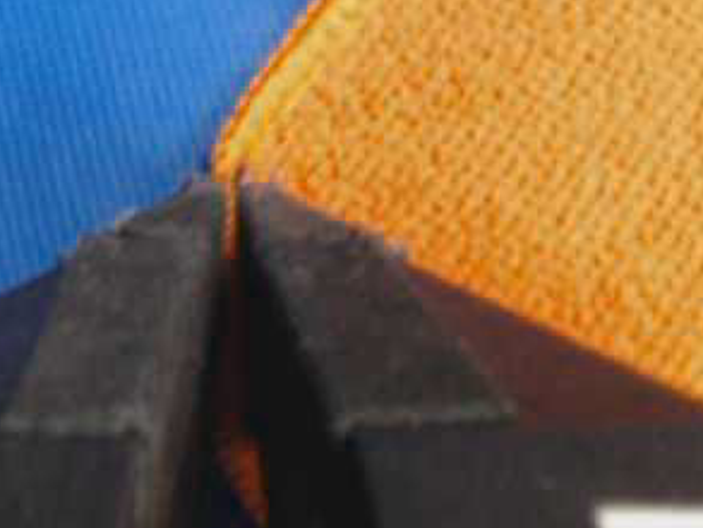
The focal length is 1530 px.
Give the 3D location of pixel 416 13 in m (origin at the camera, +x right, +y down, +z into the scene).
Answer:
(0.007, -0.027, 0.165)

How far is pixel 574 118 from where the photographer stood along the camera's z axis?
0.165 m

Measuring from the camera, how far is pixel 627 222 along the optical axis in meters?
0.164

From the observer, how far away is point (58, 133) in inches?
5.72

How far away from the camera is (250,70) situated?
165 mm

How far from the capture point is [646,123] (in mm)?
166

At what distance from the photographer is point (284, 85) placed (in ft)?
0.531

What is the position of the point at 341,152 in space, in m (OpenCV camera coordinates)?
(-0.001, -0.012, 0.162)

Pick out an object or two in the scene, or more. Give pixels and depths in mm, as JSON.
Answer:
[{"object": "orange towel", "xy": [622, 90], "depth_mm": 166}]

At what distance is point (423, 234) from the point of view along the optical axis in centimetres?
16.2

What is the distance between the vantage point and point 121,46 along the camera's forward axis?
14.8cm
